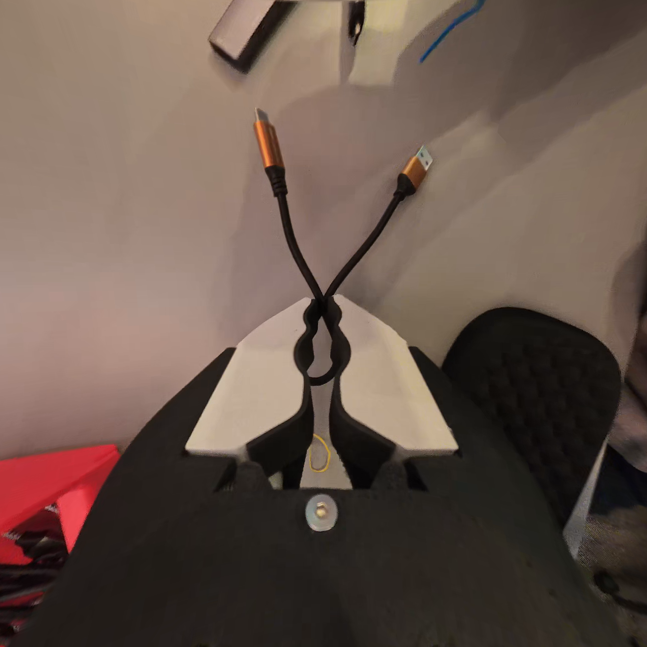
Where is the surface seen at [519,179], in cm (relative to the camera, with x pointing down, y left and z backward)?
(-9.8, -13.4, -18.6)

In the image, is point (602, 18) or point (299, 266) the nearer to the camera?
point (299, 266)

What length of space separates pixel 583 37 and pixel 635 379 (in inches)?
10.36

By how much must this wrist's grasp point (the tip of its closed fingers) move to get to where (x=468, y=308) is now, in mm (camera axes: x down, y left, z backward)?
(0, -103, -50)

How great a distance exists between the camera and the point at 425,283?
188mm

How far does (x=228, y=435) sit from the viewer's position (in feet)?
0.216

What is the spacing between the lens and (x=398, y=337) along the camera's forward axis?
0.098 m

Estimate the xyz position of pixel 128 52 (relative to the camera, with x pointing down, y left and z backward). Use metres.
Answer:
(-0.157, 0.113, -0.157)

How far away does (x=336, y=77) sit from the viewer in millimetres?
169

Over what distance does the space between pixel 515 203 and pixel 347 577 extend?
0.753 feet

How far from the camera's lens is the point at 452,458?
0.061m

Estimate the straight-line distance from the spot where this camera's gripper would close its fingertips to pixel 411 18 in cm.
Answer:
18.9

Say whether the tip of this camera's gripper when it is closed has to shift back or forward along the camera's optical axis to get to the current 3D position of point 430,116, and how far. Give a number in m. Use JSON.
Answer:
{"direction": "forward", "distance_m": 0.034}

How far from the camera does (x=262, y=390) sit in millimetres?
77

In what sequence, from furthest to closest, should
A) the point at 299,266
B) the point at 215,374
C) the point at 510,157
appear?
the point at 510,157, the point at 299,266, the point at 215,374

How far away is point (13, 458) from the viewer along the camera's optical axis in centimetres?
17.4

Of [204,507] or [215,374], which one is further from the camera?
[215,374]

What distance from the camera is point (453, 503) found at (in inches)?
2.11

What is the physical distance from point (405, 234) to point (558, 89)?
5.52 inches

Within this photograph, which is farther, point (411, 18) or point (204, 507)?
point (411, 18)

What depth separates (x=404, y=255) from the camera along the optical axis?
0.606 ft

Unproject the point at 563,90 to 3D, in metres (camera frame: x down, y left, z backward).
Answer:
(-0.157, -0.161, -0.182)

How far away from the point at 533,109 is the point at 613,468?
34.7 centimetres

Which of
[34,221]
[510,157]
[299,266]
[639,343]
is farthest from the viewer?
[639,343]

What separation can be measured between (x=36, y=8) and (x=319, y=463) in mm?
320

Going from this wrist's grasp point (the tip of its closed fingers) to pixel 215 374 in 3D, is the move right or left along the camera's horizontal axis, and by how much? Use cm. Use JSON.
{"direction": "left", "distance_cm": 3.3}

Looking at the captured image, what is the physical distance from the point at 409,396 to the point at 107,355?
0.620ft
